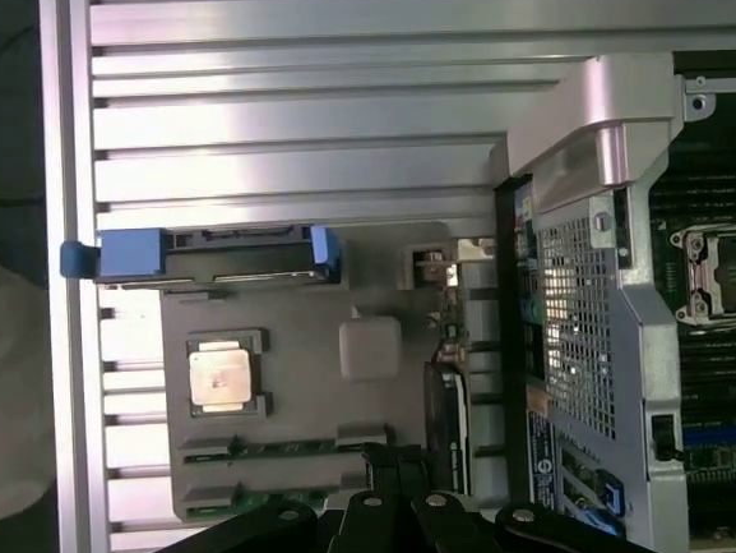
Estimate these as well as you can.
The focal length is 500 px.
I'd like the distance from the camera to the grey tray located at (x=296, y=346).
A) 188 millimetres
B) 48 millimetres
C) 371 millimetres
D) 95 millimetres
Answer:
C
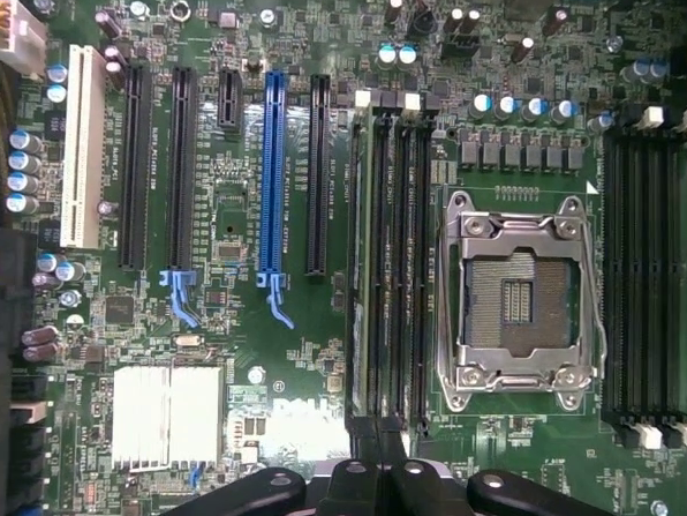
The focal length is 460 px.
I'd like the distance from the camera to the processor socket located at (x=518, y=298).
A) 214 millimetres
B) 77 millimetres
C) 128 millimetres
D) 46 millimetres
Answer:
A
